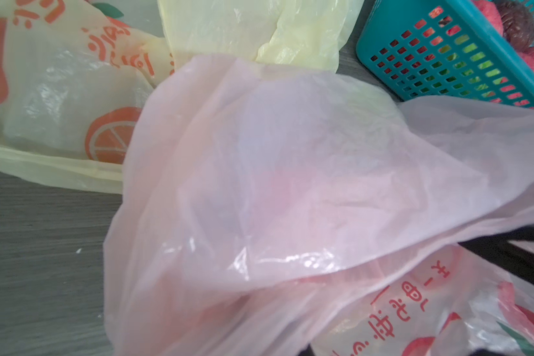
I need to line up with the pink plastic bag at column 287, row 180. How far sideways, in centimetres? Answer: 1.0 centimetres right
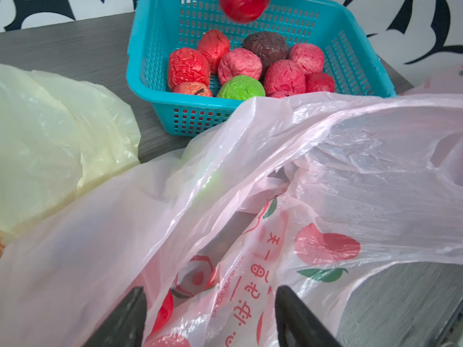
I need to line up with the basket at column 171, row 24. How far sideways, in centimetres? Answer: 6.0 centimetres left
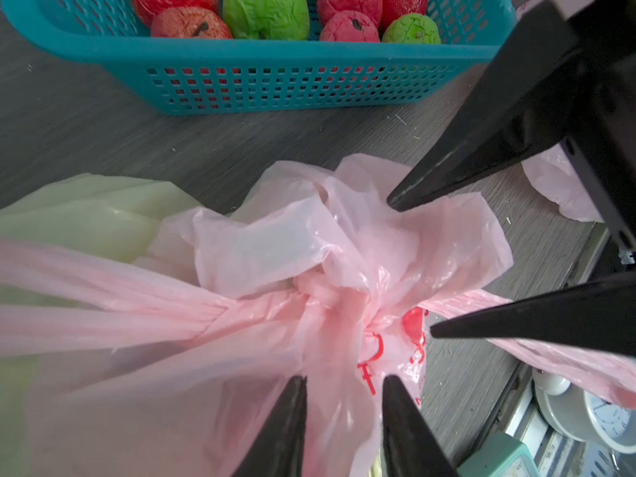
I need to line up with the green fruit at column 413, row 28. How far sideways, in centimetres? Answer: 7.4 centimetres right
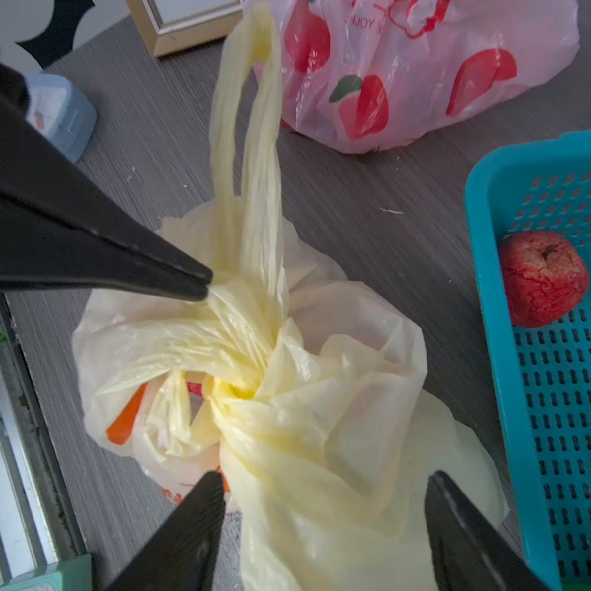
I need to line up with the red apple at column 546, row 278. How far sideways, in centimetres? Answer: 14.3 centimetres right
